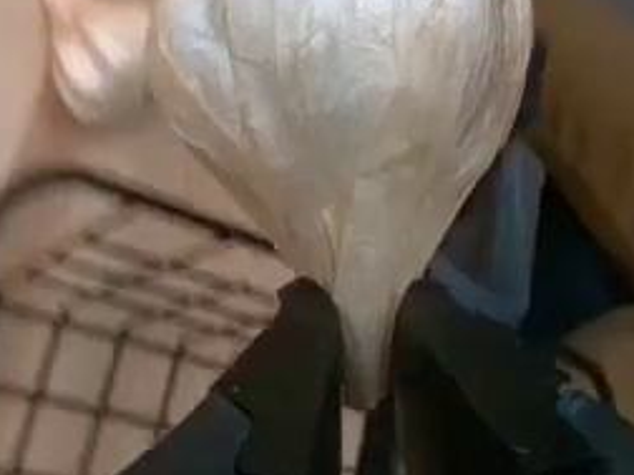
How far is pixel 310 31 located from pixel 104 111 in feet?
0.76

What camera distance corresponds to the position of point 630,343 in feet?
1.90

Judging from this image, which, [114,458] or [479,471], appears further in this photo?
[114,458]

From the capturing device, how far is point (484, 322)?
92 millimetres

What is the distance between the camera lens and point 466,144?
0.331ft

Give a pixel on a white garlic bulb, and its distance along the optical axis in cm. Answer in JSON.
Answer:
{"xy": [340, 79], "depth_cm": 9.2}

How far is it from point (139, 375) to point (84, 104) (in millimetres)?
110

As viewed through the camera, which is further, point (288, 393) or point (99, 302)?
point (99, 302)

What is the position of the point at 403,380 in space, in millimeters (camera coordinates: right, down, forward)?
(10, 16, 95)

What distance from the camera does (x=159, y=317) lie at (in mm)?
334

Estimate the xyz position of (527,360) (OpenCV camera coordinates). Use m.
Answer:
(0.020, 0.012, 0.082)

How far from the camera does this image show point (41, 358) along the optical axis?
1.001 feet

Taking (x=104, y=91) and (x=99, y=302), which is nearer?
(x=104, y=91)

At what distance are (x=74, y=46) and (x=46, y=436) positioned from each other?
14.4 centimetres

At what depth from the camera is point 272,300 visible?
36.5 centimetres

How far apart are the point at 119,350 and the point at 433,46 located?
257 millimetres

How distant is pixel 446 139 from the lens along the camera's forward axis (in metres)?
0.10

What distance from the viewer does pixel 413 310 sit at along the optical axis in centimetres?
9.5
